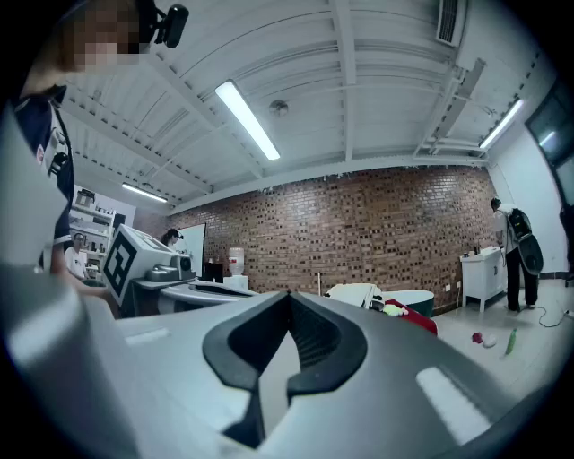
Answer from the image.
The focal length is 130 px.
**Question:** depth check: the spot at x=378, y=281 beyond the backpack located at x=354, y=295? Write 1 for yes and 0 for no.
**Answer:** 1

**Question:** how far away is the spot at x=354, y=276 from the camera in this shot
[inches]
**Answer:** 66.9 in.

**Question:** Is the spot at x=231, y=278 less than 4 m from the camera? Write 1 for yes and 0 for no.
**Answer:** 1

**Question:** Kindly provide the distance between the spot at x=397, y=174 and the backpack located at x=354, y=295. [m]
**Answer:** 2.114 m.

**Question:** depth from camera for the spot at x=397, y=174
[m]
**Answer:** 1.771 m.

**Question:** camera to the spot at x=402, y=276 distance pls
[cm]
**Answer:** 148.5 cm.

